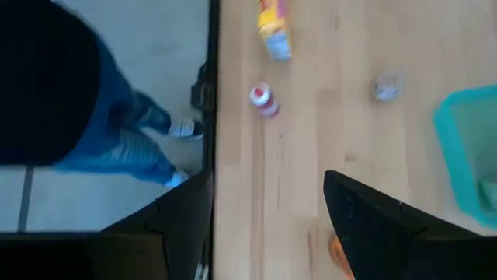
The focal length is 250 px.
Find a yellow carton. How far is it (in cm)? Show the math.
Position in the image: (273, 20)
Endpoints: (258, 31), (288, 28)
Size in the image = √((288 − 258)² + (31 − 28)²) = 30 px
Actual size ≈ 4.4 cm
Depth = focal length × actual size / size in the image = 250 × 4.4 / 30 = 36.7 cm
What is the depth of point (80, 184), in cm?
159.3
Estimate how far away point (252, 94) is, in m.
0.387
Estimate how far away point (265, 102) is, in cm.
39.4
